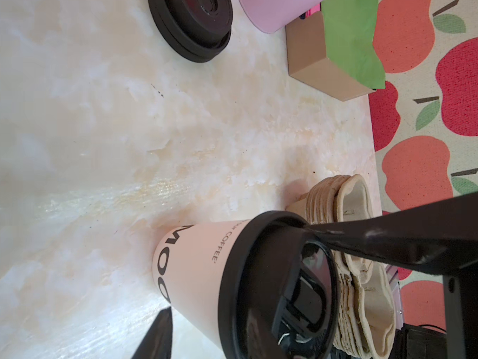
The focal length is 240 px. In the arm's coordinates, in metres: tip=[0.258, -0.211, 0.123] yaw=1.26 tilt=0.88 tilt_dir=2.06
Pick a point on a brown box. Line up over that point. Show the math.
Brown box: pixel (313, 69)
Going straight down, the gripper lands at: (115, 269)
Offset right in the image ≈ 0.261 m
Offset up in the image ≈ 0.233 m
Image right, in the arm's axes = (cos(yaw), sin(yaw)) = (cos(1.26), sin(1.26)) = (0.306, 0.952)
Image up, in the arm's axes = (-sin(yaw), cos(yaw)) = (-0.952, 0.306)
Move = offset right × image right + offset up × image up = 0.261 × (0.306, 0.952) + 0.233 × (-0.952, 0.306) = (-0.142, 0.320) m
Target = tip + move = (0.258, -0.211) + (-0.142, 0.320) = (0.116, 0.109) m
Length of the move = √((-0.142)² + 0.320²) = 0.350 m
Lined up already (within 0.02 m)? 0.350 ≥ 0.02, so no
